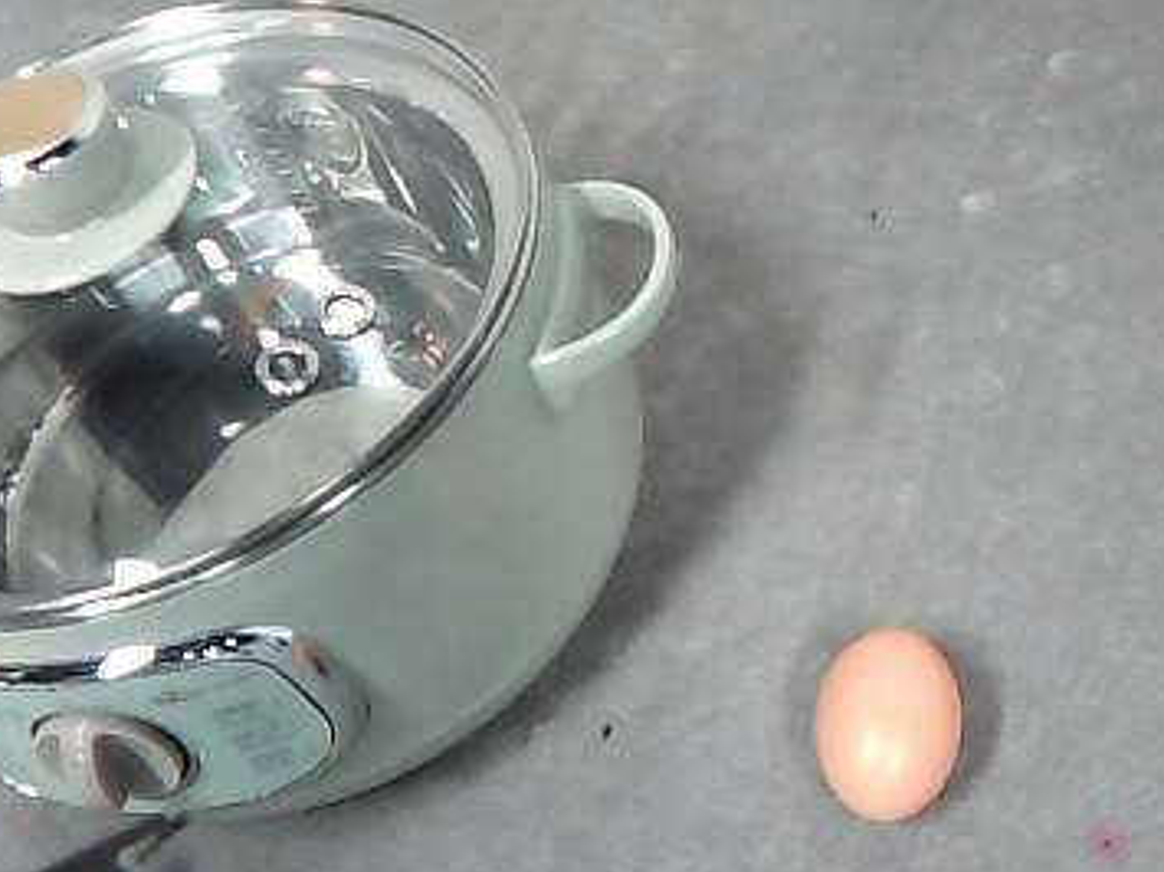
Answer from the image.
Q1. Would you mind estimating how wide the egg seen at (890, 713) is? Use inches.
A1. That'd be about 1.7 inches.

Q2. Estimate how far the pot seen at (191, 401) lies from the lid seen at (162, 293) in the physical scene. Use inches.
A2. Estimated: 1.7 inches.

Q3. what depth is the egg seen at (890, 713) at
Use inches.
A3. It's roughly 16.5 inches from the lens.

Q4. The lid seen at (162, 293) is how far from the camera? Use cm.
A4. Maybe 49.8 centimetres.

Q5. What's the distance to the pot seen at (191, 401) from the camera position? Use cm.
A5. Looks like 52.6 centimetres.

